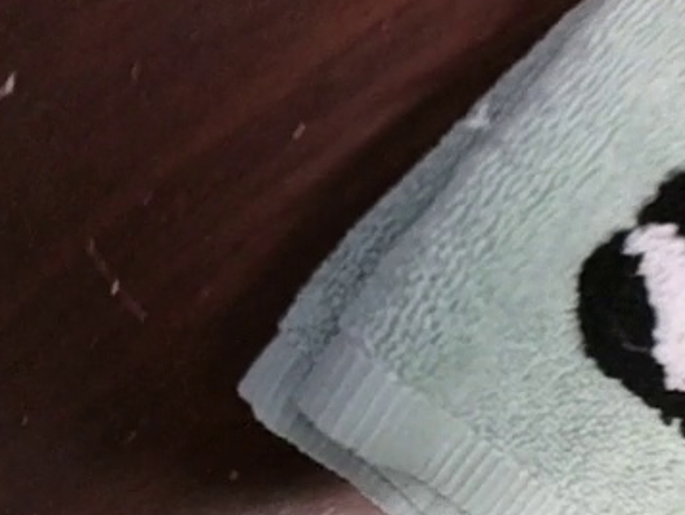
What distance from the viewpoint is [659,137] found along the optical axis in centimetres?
11.7

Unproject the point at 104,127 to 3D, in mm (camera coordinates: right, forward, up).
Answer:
(-46, 117, 24)

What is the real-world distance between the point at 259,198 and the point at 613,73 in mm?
72

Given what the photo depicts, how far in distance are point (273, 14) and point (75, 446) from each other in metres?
0.094

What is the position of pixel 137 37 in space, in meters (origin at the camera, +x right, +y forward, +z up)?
(-0.040, 0.116, 0.041)

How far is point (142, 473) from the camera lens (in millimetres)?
124

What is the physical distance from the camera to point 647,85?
0.115 metres

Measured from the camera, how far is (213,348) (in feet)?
0.403

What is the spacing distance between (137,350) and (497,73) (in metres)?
0.089

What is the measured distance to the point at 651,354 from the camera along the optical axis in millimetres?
121

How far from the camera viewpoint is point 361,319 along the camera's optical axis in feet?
0.365

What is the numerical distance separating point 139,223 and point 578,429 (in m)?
0.095

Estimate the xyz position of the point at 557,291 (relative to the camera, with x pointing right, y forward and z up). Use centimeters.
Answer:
(4.1, 11.7, -0.6)

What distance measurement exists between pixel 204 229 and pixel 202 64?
3.1 centimetres

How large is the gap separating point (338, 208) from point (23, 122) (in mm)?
65

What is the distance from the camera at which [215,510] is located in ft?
0.413

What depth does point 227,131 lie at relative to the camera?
11.9 centimetres

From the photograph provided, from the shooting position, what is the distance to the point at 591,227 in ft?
0.385
